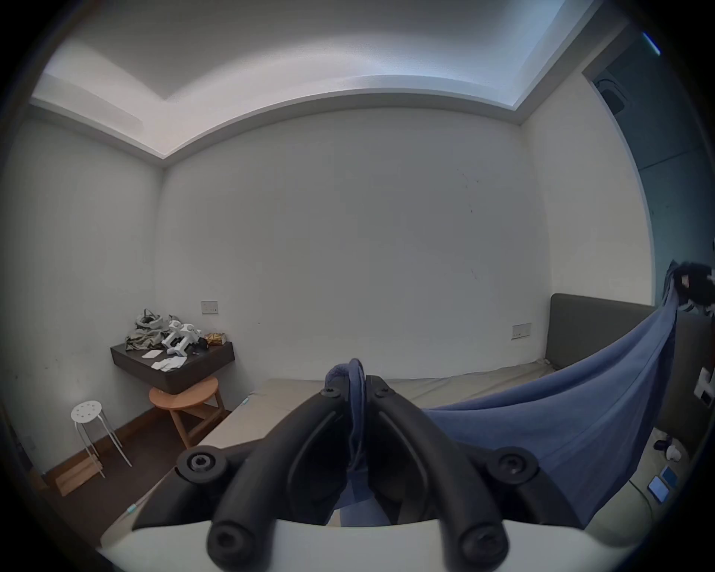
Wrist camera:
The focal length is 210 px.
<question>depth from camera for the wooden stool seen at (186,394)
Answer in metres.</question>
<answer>~0.773 m</answer>
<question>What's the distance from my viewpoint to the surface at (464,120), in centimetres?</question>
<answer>~108.8 cm</answer>
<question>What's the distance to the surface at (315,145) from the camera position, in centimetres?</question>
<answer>~118.6 cm</answer>
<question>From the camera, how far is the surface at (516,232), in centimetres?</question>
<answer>~110.9 cm</answer>
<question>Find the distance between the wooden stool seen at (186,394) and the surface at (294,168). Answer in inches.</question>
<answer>~58.8 in</answer>
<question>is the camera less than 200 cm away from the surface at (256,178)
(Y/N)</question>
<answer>Y</answer>
